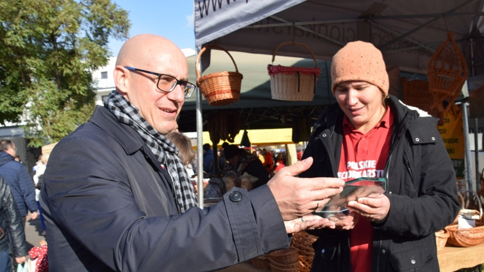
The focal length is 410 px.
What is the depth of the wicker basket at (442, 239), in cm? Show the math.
Edge pixels: (440, 230), (442, 249)
Physical span: about 15.7 cm
Apparent span = sqrt((442 - 440)^2 + (249 - 230)^2) = 19 px
Depth = focal length * physical span / apparent span = 410 * 15.7 / 19 = 338.8 cm
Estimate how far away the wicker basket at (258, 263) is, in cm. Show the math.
Edge pixels: (247, 262), (268, 262)
Physical span: about 15.5 cm
Apparent span = 268 - 247 = 21 px
Depth = focal length * physical span / apparent span = 410 * 15.5 / 21 = 302.6 cm
